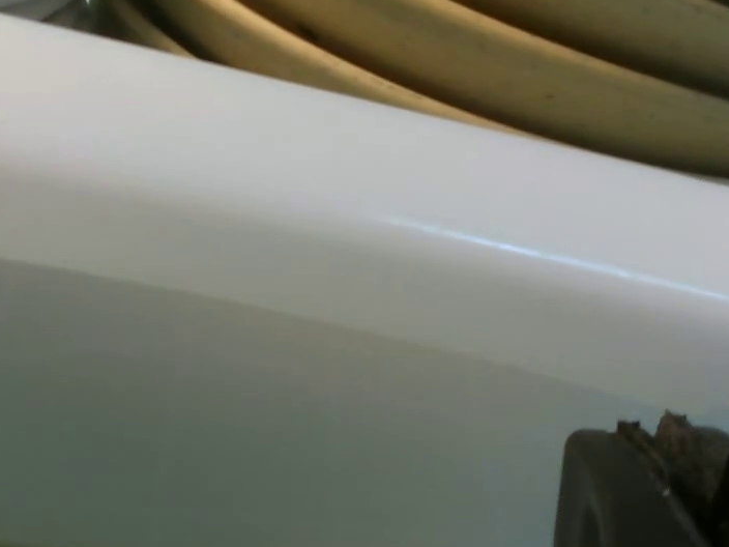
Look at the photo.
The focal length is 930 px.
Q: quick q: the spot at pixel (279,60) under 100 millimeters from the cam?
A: No.
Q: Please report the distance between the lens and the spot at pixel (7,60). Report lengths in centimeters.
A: 12 centimeters.
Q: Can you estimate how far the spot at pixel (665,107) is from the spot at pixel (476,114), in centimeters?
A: 3 centimeters.
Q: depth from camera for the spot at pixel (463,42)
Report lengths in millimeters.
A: 171 millimeters.
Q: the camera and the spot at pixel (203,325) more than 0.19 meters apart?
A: No.
